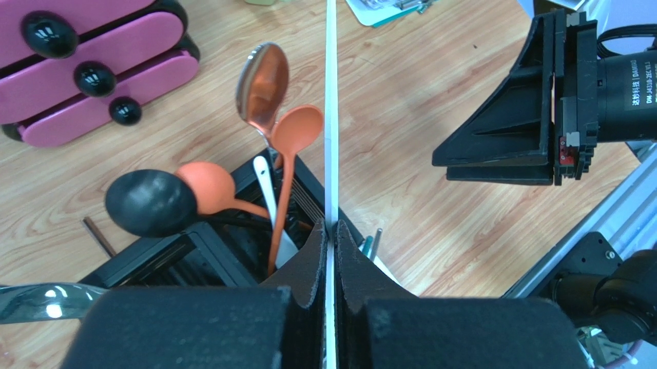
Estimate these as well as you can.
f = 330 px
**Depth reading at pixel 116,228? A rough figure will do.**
~35 centimeters.

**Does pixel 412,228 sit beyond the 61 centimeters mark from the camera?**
No.

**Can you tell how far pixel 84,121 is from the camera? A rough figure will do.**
~33 centimeters.

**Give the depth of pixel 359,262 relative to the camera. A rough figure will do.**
~10 centimeters.

